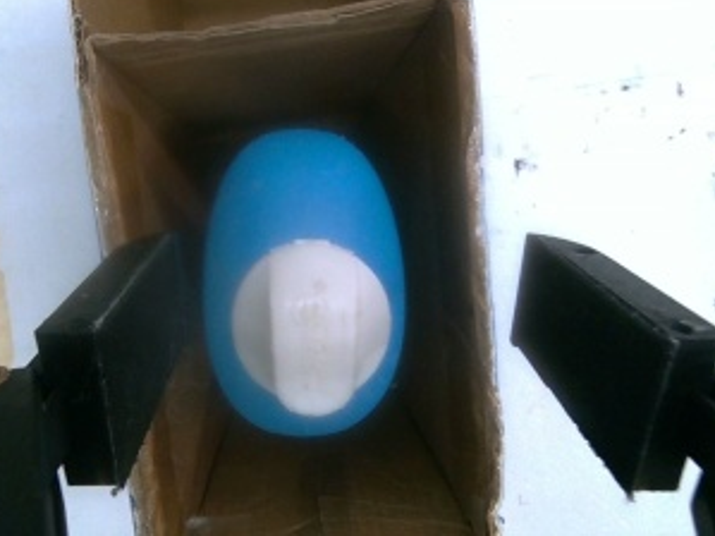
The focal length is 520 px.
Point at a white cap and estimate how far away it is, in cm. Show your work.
Pixel: (312, 326)
Edges: (252, 268), (370, 377)
Size in pixels = sqrt((370 - 252)**2 + (377 - 268)**2) = 161 px
Physical size ~ 3.1 cm
Distance from the camera = focal length * physical size / size in pixels = 520 * 3.1 / 161 = 10.0 cm
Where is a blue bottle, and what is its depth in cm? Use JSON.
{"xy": [307, 250], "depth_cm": 10.4}
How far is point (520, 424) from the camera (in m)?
0.30
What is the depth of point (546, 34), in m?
0.29
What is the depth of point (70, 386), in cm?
7.1
